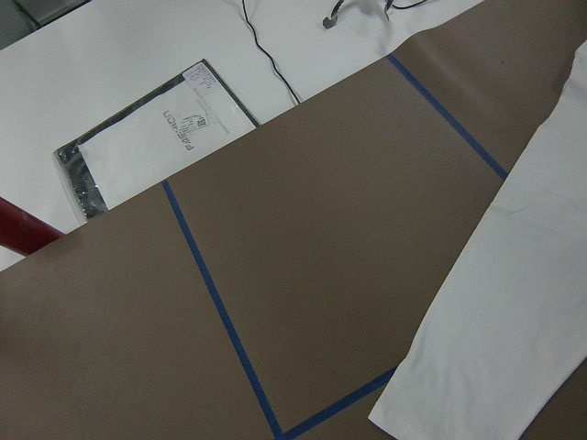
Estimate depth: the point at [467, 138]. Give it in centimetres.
58.2 centimetres
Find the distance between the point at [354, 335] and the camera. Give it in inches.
19.8 inches
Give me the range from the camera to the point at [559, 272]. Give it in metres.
0.488 metres
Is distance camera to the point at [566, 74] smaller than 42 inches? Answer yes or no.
yes
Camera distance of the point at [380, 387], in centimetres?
47.4 centimetres
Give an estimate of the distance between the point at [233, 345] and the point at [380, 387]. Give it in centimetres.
18.0 centimetres
